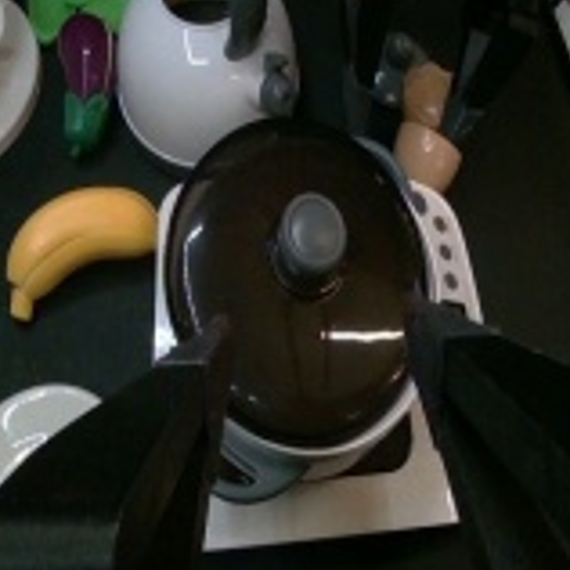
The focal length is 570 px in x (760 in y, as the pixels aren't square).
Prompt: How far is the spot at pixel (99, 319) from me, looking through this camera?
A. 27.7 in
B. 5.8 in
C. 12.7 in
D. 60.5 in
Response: C

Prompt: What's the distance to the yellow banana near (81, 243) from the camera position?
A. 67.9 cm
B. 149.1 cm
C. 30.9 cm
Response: C

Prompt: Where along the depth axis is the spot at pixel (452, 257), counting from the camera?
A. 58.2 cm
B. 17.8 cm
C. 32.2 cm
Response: C

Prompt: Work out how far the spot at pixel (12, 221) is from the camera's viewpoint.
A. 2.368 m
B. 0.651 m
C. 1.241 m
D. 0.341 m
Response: D

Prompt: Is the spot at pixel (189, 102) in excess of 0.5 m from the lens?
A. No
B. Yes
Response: A

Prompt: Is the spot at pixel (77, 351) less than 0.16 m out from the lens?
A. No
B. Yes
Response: A

